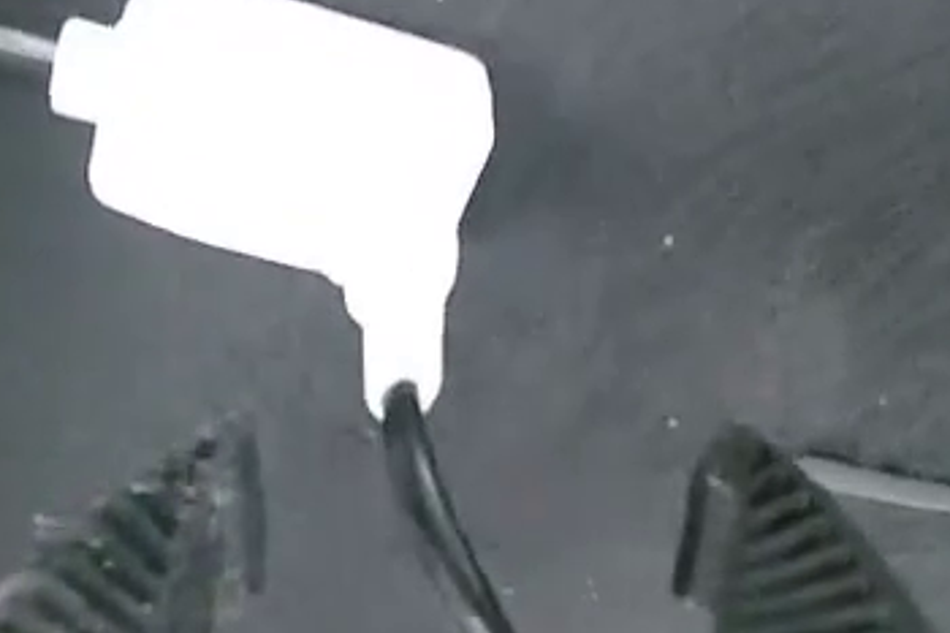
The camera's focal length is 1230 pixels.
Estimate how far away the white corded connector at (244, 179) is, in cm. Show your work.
True size ~ 5.0 cm
Endpoints: (93, 133), (459, 245)
Size in the image = sqrt((459 - 93)**2 + (245 - 133)**2) = 383 px
Depth = focal length * true size / size in the image = 1230 * 5.0 / 383 = 16.1 cm
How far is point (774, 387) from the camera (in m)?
0.198
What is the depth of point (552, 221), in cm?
18.2
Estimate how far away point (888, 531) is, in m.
0.216
